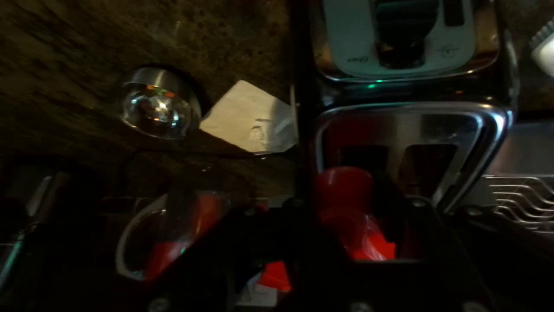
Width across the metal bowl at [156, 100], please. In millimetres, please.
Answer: Best guess: 109 mm.
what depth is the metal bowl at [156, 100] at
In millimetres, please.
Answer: 433 mm.
